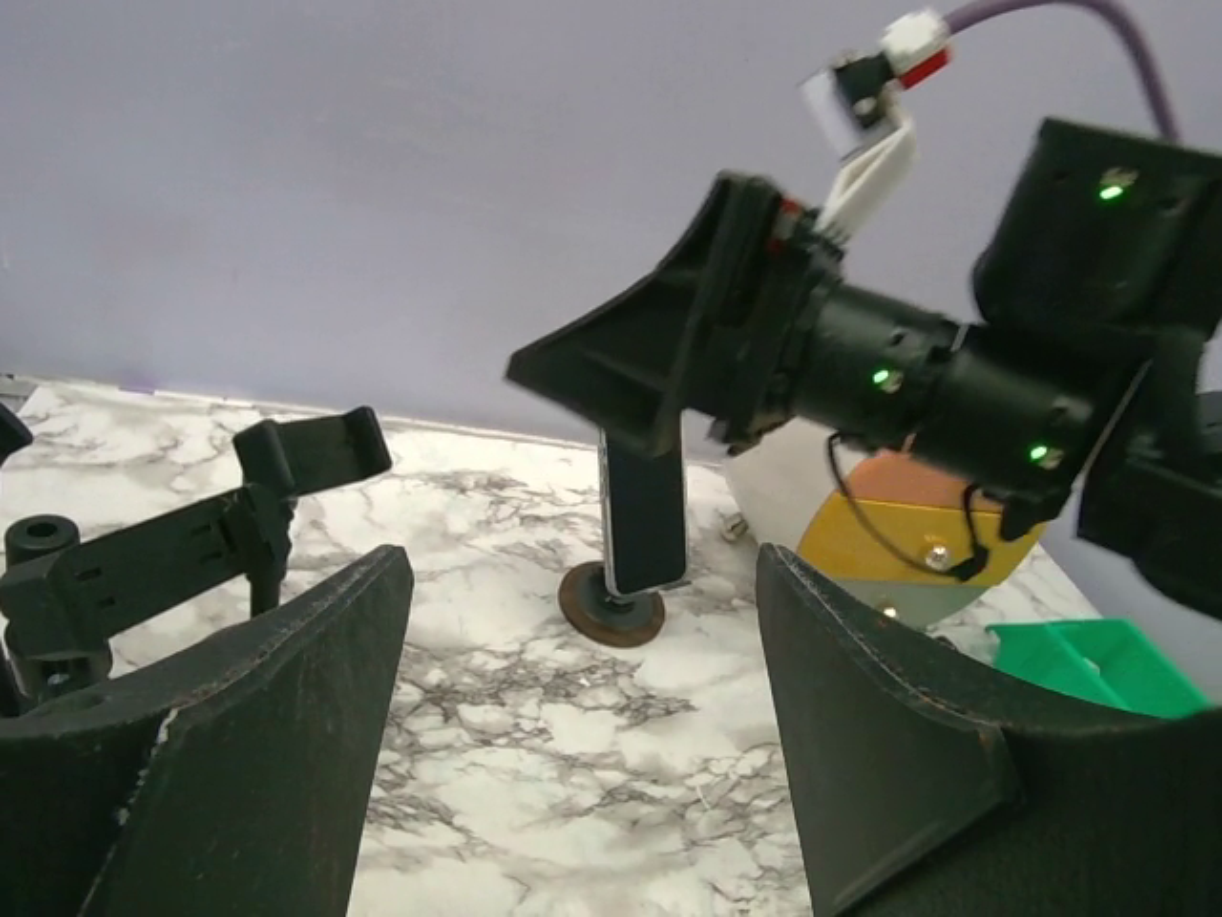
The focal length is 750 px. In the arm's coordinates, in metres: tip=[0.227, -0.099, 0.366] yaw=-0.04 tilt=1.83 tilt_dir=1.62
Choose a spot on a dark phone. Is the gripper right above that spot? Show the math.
Dark phone: pixel (644, 505)
Going straight down, the gripper lands: below the image
Error right in the image: about 0.099 m
Error up in the image: about 0.348 m
Image right, in the arm's axes = (cos(yaw), sin(yaw)) = (cos(-0.04), sin(-0.04)) = (0.999, -0.040)
Image up, in the arm's axes = (-sin(yaw), cos(yaw)) = (0.040, 0.999)
Move = error right * image right + error up * image up = 0.099 * (0.999, -0.040) + 0.348 * (0.040, 0.999) = (0.113, 0.344) m
Goal = tip + move = (0.227, -0.099) + (0.113, 0.344) = (0.340, 0.245) m
Distance to move = sqrt(0.113^2 + 0.344^2) = 0.362 m
Lined up (within 0.02 m)? 0.362 >= 0.02, so no
